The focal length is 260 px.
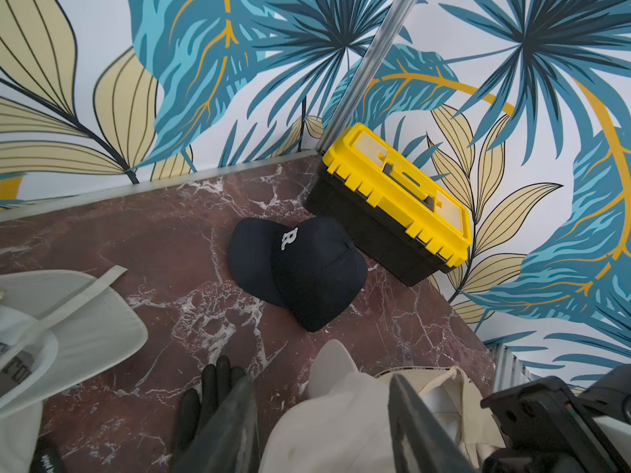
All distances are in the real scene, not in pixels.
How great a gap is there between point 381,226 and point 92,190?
20.58 inches

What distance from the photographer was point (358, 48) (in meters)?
0.638

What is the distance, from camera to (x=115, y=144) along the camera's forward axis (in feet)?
1.341

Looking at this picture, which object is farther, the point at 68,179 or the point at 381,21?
the point at 381,21

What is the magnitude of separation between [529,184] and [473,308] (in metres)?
0.336

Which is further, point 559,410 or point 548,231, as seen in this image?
point 548,231

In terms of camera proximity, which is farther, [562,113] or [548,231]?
[548,231]

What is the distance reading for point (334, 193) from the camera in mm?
570

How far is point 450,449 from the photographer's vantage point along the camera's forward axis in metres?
0.062

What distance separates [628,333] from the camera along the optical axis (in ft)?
1.764

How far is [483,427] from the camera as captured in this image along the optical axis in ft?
1.396

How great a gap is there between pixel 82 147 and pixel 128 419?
340 millimetres

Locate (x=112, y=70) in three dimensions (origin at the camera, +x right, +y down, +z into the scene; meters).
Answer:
(-0.255, -0.196, 0.339)

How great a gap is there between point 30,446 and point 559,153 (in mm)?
847

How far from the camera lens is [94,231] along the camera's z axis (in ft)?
1.272

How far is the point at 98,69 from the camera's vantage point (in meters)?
0.330

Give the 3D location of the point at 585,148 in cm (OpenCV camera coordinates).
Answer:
(51.3, -15.7, 49.1)

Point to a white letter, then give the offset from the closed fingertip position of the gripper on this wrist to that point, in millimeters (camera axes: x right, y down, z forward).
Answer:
(288, 237), offset (-47, -48, 366)
